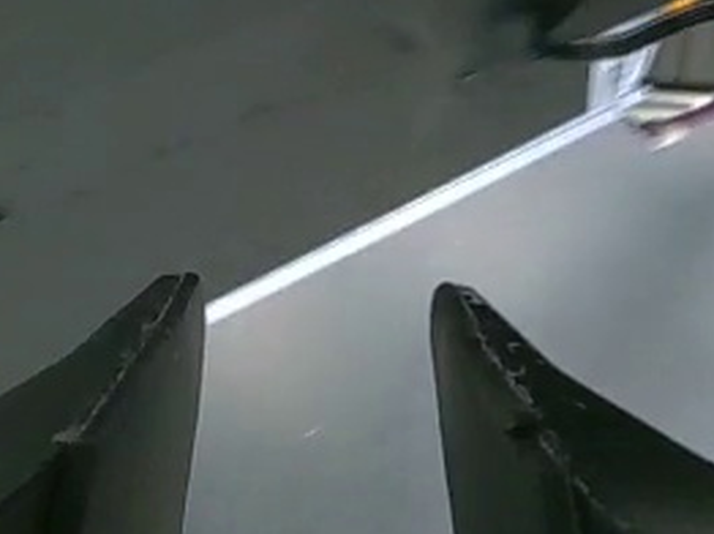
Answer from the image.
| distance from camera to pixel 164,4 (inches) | 10.1 |
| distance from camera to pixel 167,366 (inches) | 4.6 |
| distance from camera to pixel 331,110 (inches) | 12.2 |
